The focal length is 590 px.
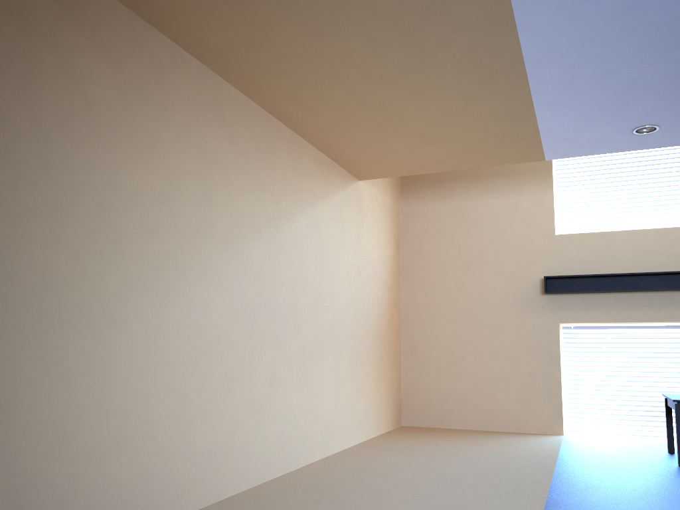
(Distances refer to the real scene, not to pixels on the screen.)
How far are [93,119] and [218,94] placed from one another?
1.30 metres

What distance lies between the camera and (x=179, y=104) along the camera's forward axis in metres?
3.87

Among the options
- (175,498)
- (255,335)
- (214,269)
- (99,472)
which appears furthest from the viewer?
(255,335)

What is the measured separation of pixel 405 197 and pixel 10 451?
6.62 m

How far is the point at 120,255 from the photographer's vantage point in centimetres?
332

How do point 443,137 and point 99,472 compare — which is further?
point 443,137

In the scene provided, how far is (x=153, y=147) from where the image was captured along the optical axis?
11.8 feet

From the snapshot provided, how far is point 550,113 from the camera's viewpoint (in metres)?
4.94

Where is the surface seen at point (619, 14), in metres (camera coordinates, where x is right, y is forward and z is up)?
(1.65, 3.48, 1.52)

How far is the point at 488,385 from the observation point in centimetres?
774

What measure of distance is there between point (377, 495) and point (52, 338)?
2530mm

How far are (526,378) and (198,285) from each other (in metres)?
5.08

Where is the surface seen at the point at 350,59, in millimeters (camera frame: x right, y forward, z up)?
(71, 4048, 1452)

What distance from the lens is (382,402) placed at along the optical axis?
24.3 feet

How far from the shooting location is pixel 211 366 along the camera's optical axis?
407 cm

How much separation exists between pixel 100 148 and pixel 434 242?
5.70m

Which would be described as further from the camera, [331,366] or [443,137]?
[331,366]

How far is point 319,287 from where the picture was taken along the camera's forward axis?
19.0ft

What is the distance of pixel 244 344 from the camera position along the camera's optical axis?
448 centimetres

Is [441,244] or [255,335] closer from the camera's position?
[255,335]

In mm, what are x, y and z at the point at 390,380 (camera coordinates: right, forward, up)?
(669, 7755, -1453)

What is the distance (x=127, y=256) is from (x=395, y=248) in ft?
17.2

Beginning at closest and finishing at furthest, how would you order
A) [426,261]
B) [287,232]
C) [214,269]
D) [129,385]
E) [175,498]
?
[129,385]
[175,498]
[214,269]
[287,232]
[426,261]
